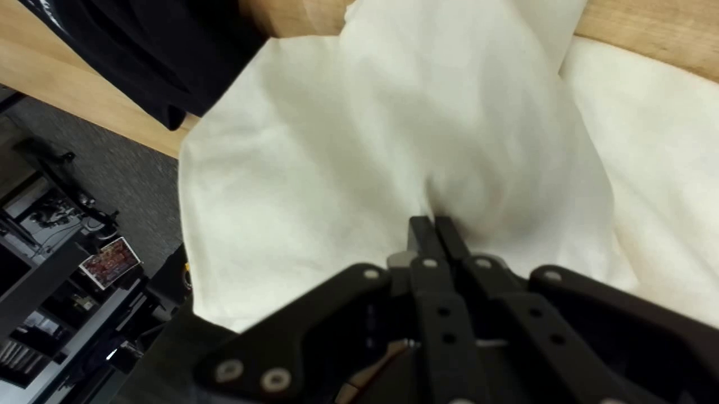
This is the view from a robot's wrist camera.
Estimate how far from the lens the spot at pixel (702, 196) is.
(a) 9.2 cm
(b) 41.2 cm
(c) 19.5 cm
c
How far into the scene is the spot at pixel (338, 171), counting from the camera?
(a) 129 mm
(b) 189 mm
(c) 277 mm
b
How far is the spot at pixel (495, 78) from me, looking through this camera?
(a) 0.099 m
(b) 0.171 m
b
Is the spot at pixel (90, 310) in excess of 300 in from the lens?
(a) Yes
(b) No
b
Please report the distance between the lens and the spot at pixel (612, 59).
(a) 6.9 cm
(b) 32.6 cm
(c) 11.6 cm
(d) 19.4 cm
d
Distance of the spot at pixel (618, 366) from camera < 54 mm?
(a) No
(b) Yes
a
